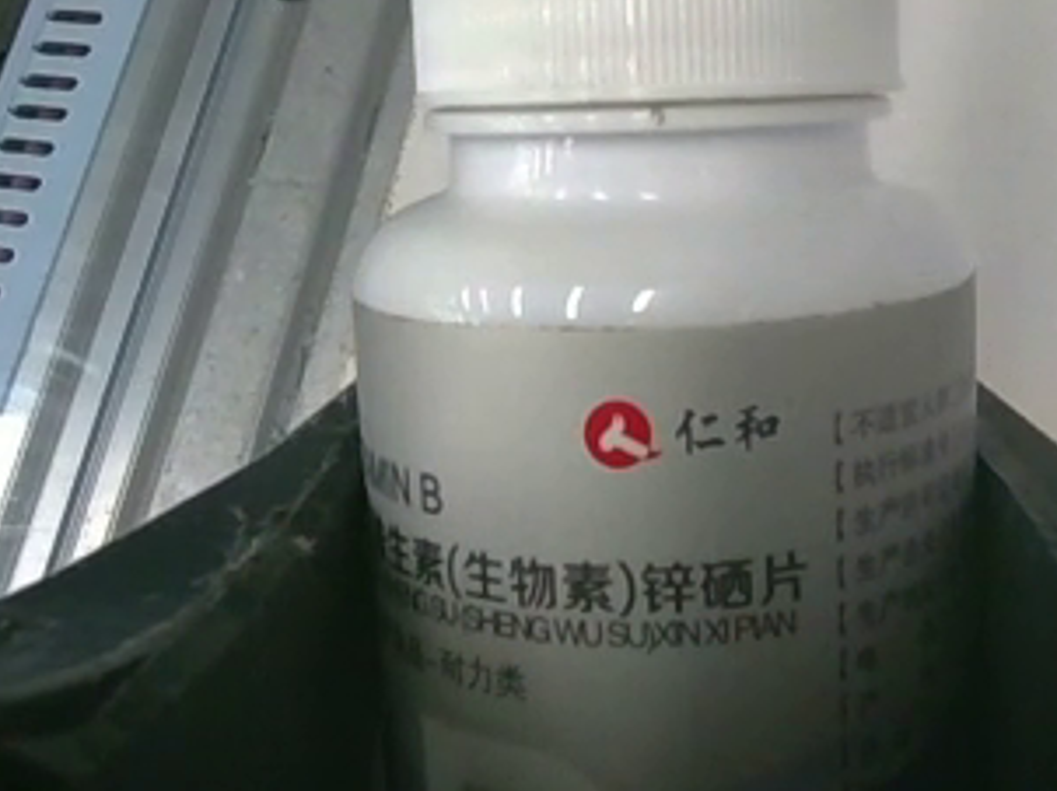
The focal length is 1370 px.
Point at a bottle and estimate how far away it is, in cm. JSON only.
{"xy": [670, 344], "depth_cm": 8.9}
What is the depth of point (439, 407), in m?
0.094
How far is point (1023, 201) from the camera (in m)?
0.344
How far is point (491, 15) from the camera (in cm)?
9.5
